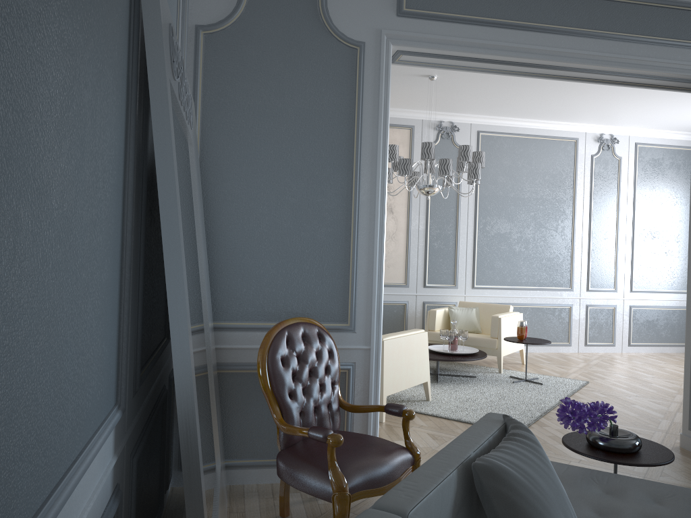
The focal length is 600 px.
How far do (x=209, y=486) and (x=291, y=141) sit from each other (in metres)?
1.64

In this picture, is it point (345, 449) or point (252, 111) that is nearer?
point (345, 449)

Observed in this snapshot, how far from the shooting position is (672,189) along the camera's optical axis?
24.4 feet

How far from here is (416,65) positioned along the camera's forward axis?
3.28 meters

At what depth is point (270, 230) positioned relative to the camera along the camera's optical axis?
2896 millimetres

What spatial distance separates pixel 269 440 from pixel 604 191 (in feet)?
19.1

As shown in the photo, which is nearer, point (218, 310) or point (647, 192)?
point (218, 310)

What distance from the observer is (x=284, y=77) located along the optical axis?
2904mm

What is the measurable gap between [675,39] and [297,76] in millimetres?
2113

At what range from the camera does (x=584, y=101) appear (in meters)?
6.11

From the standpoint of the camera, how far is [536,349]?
280 inches

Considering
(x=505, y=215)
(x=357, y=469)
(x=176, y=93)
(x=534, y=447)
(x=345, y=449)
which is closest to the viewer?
(x=534, y=447)

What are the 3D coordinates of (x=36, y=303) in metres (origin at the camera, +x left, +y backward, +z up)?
(0.40, -0.76, -0.07)

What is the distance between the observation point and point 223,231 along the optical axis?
285cm

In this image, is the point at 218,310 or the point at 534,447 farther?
the point at 218,310

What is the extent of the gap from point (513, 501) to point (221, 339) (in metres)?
1.81

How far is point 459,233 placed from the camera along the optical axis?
692 cm

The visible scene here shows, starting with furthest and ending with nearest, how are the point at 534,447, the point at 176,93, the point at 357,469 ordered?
the point at 357,469, the point at 176,93, the point at 534,447

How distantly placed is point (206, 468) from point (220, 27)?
2.00 m

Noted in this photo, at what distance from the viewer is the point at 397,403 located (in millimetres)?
4488

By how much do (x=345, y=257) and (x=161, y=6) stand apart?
1717 millimetres

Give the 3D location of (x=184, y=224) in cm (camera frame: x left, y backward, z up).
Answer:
(48, -179, 7)

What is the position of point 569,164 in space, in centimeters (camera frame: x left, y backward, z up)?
(-268, -718, 100)
